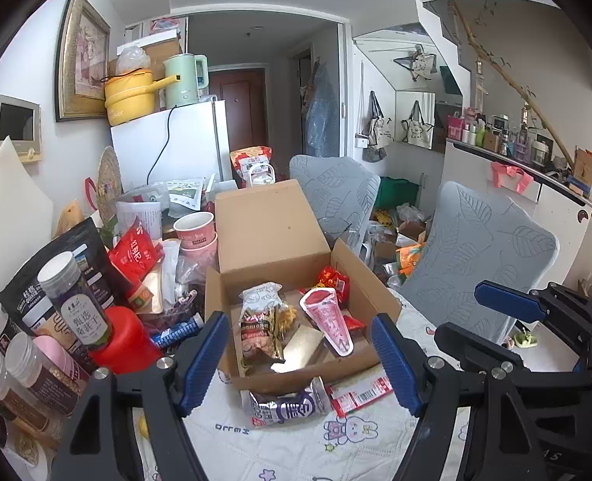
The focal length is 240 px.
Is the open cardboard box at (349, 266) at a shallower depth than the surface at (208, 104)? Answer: Yes
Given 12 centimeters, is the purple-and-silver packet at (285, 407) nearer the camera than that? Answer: No
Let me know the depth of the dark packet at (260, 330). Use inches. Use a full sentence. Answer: Along the camera's viewing axis, the dark packet at (260, 330) is 13.0 inches out.
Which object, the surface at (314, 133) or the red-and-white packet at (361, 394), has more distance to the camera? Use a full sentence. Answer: Ranking the surface at (314, 133) and the red-and-white packet at (361, 394) by depth, the farther comes out as the surface at (314, 133).
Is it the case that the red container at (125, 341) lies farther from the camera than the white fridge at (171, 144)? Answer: No
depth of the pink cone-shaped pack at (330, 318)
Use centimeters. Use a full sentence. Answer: The pink cone-shaped pack at (330, 318) has a depth from the camera of 38.8 centimeters.
